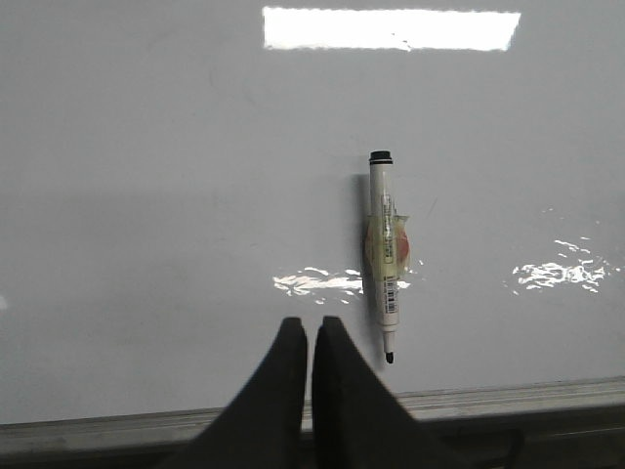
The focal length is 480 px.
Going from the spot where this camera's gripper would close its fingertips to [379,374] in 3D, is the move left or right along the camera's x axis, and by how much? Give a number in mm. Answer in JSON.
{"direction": "right", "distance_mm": 45}

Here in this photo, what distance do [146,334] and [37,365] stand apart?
65 mm

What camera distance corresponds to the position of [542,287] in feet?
1.145

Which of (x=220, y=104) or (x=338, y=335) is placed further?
(x=220, y=104)

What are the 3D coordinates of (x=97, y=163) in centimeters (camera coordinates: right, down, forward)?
(-13.7, -3.2, 30.7)

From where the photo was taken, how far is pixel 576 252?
35.5cm

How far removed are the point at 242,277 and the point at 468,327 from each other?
6.34 inches

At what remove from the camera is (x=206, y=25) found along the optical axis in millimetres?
321

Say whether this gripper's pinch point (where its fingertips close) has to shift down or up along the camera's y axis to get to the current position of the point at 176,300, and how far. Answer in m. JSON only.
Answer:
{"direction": "down", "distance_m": 0.022}

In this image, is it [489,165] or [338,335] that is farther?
[489,165]

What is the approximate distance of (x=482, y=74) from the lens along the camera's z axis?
1.144 feet

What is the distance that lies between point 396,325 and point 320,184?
0.348 ft

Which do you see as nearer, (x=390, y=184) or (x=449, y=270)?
(x=390, y=184)

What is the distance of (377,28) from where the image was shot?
339 mm

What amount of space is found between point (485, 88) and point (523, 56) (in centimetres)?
3.9

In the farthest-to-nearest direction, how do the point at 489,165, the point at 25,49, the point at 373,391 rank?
the point at 489,165, the point at 25,49, the point at 373,391

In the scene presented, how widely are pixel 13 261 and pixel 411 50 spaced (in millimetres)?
294

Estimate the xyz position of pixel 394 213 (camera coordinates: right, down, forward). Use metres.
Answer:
(0.052, -0.001, 0.311)

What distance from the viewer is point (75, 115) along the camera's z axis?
0.306 m

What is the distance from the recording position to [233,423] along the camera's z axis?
0.071 meters

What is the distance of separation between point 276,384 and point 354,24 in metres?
0.302

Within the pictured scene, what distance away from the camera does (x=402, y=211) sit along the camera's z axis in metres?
0.335

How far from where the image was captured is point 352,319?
1.071ft

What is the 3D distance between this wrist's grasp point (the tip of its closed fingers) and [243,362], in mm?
212

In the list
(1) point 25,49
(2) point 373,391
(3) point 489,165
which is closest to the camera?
(2) point 373,391

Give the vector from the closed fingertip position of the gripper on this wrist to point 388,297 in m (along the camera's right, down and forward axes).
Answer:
(0.048, 0.020, 0.192)

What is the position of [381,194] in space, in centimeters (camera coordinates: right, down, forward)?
(4.3, -1.3, 30.7)
